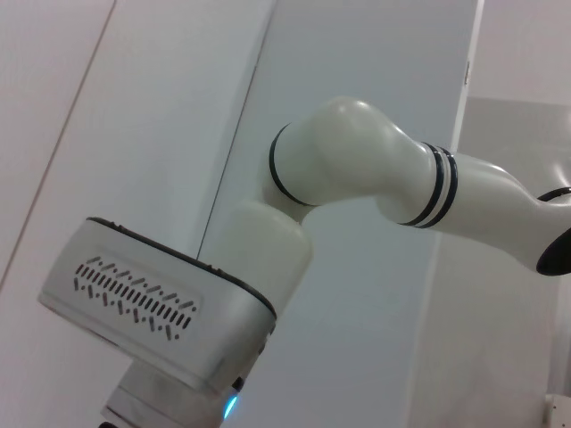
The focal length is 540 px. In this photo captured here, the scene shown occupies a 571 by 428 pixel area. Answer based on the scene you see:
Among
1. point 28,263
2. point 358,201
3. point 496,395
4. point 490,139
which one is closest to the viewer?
point 28,263

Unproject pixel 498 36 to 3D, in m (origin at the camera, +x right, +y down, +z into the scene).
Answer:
(0.829, -0.685, 2.082)

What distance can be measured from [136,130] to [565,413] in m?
1.507

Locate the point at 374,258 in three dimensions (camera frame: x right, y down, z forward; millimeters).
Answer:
(155, 69, 894)

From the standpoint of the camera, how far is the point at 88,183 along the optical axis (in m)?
0.679

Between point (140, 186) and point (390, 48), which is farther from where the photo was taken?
point (390, 48)

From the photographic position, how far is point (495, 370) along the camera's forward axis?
1.672 meters

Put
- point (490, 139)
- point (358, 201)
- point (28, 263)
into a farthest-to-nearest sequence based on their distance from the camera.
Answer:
point (490, 139)
point (358, 201)
point (28, 263)

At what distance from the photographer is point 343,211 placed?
0.929 meters

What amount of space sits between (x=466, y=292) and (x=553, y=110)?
75.3 centimetres

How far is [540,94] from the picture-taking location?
1.977 m

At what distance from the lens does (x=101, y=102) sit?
26.60 inches

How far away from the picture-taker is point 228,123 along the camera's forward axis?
100.9 centimetres

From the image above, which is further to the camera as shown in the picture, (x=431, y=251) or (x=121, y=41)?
(x=431, y=251)

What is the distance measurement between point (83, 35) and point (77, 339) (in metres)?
0.377

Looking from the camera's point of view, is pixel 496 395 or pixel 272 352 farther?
pixel 496 395

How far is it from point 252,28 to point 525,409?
135.5 cm

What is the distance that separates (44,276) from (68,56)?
25.3 centimetres

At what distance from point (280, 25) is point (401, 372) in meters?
0.688

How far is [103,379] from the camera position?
30.43 inches

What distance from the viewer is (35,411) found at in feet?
2.150

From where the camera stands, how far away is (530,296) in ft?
5.648

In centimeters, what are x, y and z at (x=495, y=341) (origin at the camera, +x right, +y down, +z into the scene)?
(66.7, 38.6, 169.4)
